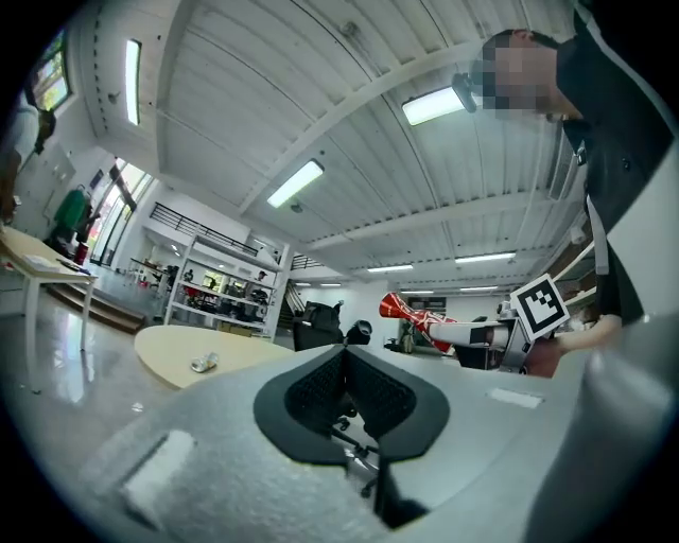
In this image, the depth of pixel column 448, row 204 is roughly 2.0 meters.
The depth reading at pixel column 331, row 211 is 2.7 meters.
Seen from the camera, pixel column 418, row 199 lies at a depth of 2.1 meters.
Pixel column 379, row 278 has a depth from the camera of 5.1 meters.
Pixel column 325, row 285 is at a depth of 6.1 meters.
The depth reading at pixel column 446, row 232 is 2.6 meters.
